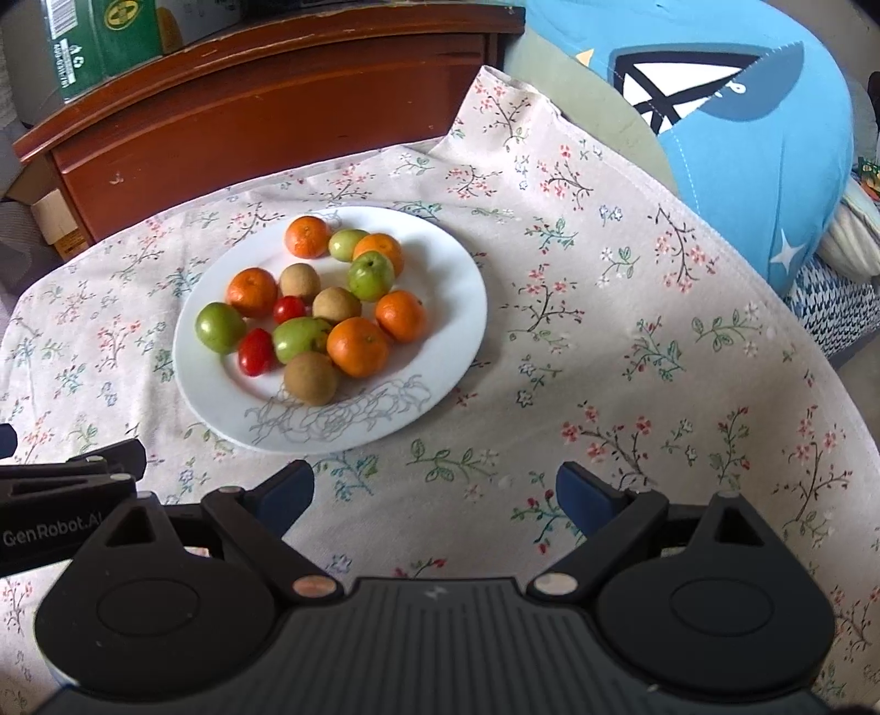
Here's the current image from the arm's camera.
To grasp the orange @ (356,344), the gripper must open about 1.3 inches.
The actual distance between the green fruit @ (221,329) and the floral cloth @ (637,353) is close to 9.9 inches.
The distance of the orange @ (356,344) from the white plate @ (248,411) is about 2.8 inches.
